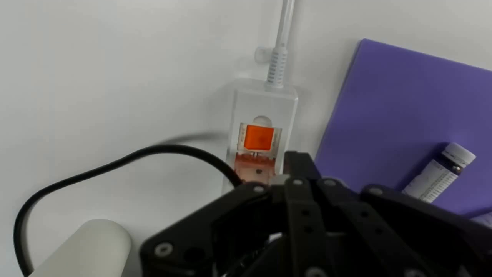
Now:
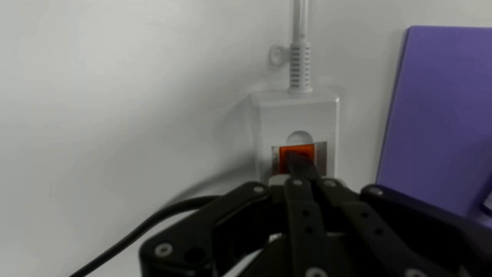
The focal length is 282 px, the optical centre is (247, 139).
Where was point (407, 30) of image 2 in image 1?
[360, 41]
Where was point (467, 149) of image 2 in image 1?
[393, 149]
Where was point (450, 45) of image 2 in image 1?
[394, 61]
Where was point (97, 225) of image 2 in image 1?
[88, 142]
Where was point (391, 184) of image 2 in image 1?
[327, 164]
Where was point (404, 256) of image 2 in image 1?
on the gripper
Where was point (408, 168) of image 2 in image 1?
[343, 153]
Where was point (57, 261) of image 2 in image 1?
[51, 163]
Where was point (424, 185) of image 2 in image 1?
[353, 170]
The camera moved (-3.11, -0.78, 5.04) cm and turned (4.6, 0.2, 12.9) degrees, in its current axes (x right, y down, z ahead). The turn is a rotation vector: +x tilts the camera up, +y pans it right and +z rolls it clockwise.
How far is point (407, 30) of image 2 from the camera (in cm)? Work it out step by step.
Same point in image 1: (360, 41)
Lens distortion: small
With the camera's turn undone = (360, 41) rotated by (-4.6, -0.2, -12.9) degrees = (334, 44)
Shift in x = 334 - 407 = -73 px
Pixels from centre = 334 - 247 = 87 px
Depth = (focal length * move right - pixels from centre * move ahead) / shift = (282 * (-3.11) - 87 * 5.04) / (-73) = (-877.02 - 438.48) / (-73) = -1315.5 / (-73) = 18.0 cm
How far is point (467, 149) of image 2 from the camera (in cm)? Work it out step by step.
Same point in image 1: (393, 149)
Lens distortion: small
With the camera's turn undone = (393, 149) rotated by (-4.6, -0.2, -12.9) degrees = (393, 139)
Shift in x = 393 - 467 = -74 px
Pixels from centre = 393 - 247 = 146 px
Depth = (focal length * move right - pixels from centre * move ahead) / shift = (282 * (-3.11) - 146 * 5.04) / (-74) = (-877.02 - 735.84) / (-74) = -1612.86 / (-74) = 21.8 cm
